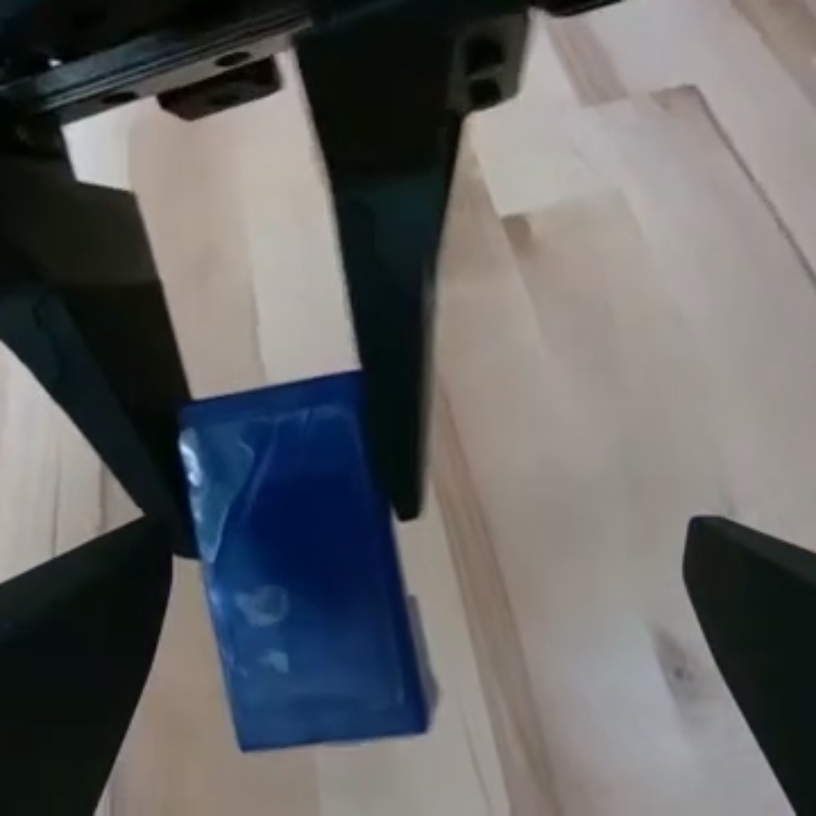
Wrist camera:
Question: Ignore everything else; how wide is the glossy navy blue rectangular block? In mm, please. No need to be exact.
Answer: Roughly 32 millimeters.

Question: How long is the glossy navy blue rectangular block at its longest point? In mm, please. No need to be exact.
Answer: It measures roughly 59 millimeters.

